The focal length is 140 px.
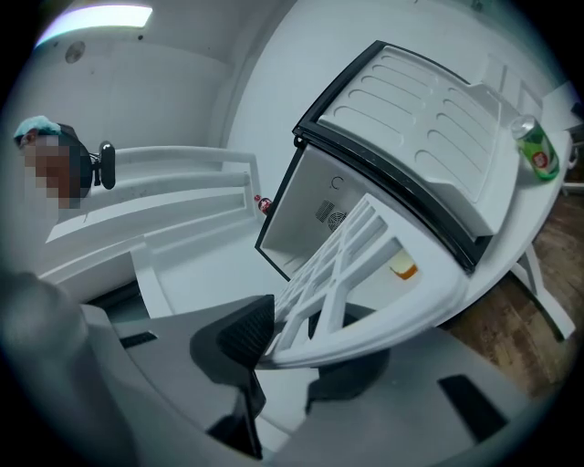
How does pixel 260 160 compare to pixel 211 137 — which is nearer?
pixel 260 160

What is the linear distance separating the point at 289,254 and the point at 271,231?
12.7 cm

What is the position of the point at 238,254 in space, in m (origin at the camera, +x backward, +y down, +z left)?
(-0.965, 0.175, 0.398)

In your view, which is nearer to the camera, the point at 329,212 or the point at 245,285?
the point at 329,212

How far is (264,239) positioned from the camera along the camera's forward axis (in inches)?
18.88

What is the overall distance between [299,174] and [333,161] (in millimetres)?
103

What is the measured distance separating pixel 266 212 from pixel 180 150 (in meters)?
0.722

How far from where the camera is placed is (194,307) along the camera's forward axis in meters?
0.595

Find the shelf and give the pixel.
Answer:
(343,275)

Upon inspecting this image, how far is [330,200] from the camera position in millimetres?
514

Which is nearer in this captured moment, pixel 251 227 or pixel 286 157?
pixel 286 157

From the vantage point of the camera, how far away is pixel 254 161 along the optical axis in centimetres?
111.3

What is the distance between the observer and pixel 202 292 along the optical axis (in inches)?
26.45

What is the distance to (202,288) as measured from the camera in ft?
2.249

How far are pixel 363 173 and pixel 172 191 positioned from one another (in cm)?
109.1

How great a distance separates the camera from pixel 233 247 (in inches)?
38.84

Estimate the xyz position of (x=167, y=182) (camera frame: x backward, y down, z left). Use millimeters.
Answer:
(-682, -311, 809)

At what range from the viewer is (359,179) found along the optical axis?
0.874 ft

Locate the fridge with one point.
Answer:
(383, 191)
